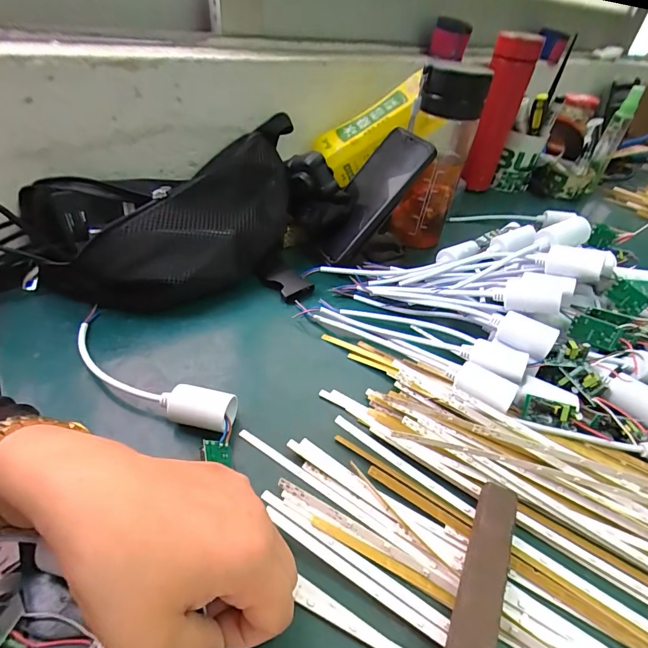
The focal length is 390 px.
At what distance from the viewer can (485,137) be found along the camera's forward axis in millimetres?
627

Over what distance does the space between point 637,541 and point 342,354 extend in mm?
240

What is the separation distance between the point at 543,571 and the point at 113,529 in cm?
23.9

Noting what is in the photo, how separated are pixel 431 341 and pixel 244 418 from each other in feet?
0.59

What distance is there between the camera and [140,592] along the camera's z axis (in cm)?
15.1

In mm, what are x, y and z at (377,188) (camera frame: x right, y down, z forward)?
(62, -157, 449)

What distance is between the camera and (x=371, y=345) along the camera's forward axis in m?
0.37

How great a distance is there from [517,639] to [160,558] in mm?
191

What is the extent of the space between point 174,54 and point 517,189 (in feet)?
1.88

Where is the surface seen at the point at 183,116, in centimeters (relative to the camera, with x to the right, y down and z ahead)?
(-15.1, -22.3, 41.7)

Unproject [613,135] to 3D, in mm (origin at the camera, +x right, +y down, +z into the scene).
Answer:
(500, -325, 671)

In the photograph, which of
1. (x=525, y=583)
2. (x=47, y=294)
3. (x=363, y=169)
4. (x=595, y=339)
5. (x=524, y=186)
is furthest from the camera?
(x=524, y=186)

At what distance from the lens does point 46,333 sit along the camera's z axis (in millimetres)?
348

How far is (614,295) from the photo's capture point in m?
0.35

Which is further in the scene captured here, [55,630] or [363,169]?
[363,169]

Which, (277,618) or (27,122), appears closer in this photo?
(277,618)

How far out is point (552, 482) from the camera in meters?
0.27

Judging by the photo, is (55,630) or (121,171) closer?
(55,630)

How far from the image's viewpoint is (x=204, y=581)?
0.16m

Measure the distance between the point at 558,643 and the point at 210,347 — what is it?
307 millimetres

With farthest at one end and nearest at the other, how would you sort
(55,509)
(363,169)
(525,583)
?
(363,169) > (525,583) > (55,509)

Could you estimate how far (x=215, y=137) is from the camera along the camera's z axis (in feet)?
1.43

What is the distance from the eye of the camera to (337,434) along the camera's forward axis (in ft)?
0.96
